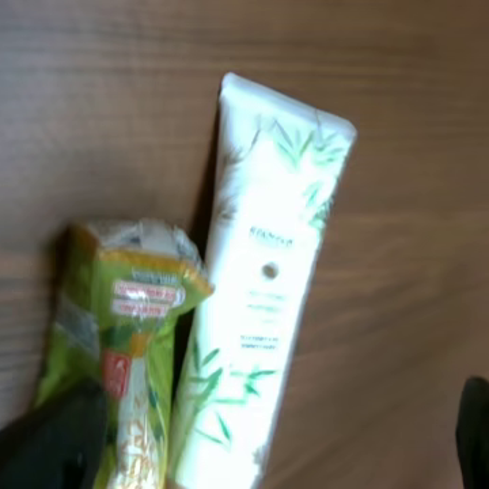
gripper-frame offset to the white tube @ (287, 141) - right by 0.3 inches; up by 0.9 inches; forward by 5.5 inches
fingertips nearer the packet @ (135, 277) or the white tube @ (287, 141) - the packet
